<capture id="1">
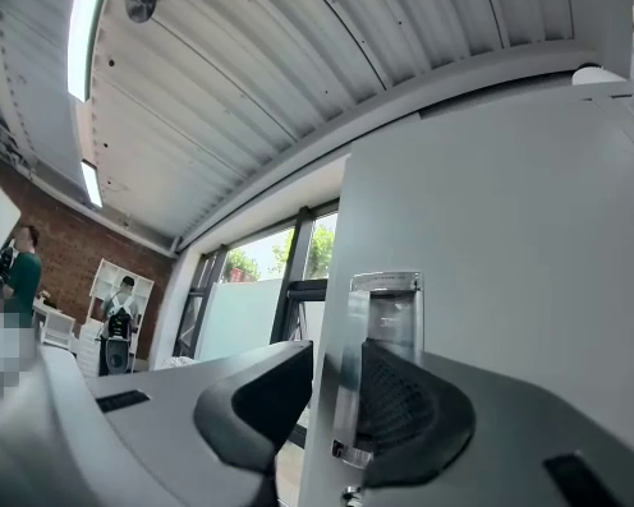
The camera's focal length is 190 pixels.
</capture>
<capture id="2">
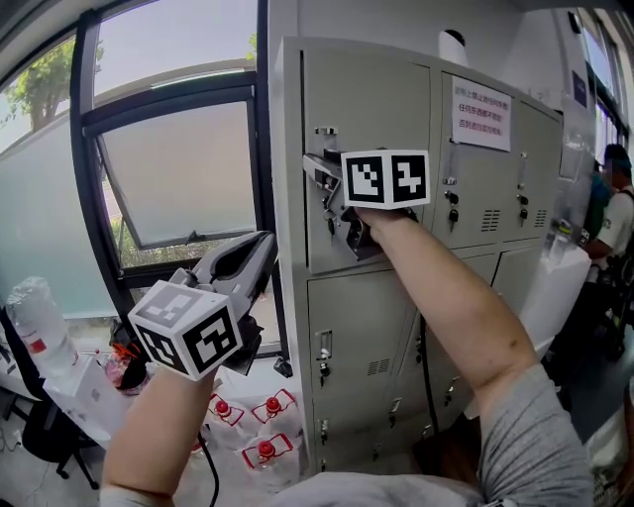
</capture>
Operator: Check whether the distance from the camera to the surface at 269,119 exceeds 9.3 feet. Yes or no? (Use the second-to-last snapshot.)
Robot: no
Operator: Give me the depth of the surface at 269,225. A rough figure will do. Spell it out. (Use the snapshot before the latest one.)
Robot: six feet
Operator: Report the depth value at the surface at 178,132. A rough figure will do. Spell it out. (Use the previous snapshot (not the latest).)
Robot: four feet
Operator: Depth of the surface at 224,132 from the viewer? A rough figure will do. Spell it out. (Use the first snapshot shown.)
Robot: four feet
